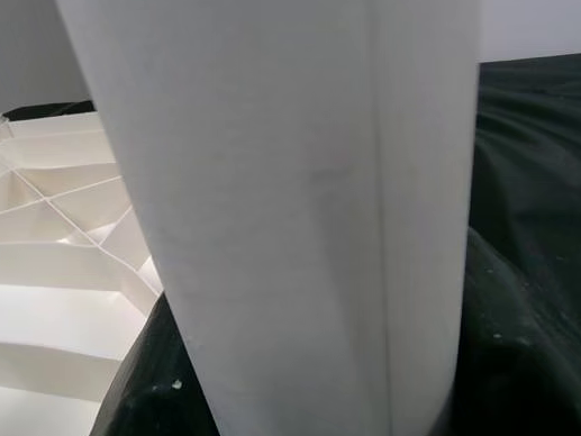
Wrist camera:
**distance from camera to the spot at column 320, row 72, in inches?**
It's roughly 1.9 inches from the lens.

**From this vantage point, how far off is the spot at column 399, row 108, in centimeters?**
5.2 centimeters.

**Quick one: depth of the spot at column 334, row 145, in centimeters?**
Somewhere near 5.2 centimeters.

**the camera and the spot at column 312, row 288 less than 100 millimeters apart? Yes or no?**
yes

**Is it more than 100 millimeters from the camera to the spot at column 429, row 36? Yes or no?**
no

